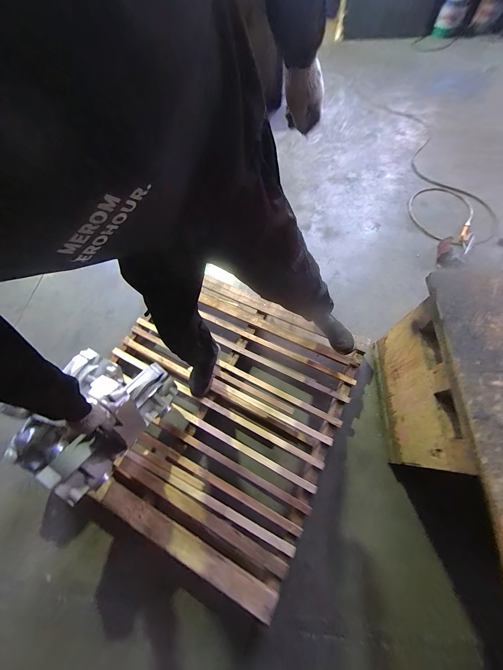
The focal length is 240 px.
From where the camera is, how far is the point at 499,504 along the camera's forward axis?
59.5 cm

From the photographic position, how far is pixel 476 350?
0.769 meters

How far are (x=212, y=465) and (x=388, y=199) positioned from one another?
7.323 ft

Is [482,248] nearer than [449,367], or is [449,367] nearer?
[449,367]

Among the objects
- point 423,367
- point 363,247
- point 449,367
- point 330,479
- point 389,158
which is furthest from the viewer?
point 389,158

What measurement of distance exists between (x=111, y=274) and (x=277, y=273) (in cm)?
135.4

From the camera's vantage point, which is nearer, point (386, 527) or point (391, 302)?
point (386, 527)

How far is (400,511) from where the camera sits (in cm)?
105.4

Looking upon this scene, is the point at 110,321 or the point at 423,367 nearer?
the point at 423,367

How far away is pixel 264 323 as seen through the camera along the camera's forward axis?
51.80 inches

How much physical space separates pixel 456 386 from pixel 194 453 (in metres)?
1.039

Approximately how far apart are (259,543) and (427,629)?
698 mm

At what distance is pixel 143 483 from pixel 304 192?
2.165 m

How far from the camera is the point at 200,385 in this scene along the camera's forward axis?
48.02 inches

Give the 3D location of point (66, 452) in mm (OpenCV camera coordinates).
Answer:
(-562, 358, 742)

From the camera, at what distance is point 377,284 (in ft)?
5.079

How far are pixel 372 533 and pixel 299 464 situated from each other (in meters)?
0.407

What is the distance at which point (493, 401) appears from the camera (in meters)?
0.706

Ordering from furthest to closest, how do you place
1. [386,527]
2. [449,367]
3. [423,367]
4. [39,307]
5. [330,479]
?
[39,307], [330,479], [386,527], [423,367], [449,367]

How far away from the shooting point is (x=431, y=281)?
0.927 metres

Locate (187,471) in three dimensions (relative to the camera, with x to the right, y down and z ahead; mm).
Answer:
(-282, 603, 1075)

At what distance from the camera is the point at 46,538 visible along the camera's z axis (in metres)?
1.343

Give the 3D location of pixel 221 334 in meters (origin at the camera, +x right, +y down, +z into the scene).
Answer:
(-0.173, -0.004, 1.414)
